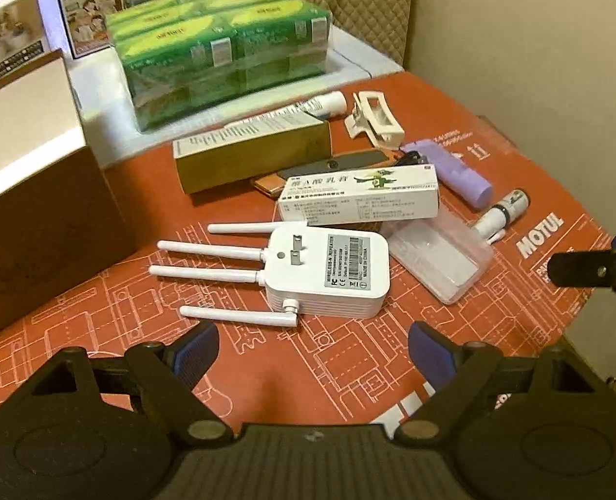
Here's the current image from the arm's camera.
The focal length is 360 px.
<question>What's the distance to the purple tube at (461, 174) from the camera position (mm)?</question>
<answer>327 mm</answer>
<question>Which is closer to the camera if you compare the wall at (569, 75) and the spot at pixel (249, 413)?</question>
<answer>The spot at pixel (249, 413)</answer>
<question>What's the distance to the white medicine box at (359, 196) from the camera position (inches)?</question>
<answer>10.7 in</answer>
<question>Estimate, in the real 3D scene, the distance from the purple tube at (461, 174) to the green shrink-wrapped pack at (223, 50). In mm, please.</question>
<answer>291 mm</answer>
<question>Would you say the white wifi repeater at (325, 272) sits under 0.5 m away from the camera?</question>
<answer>Yes</answer>
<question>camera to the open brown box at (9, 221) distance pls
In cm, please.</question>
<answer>18.4 cm</answer>
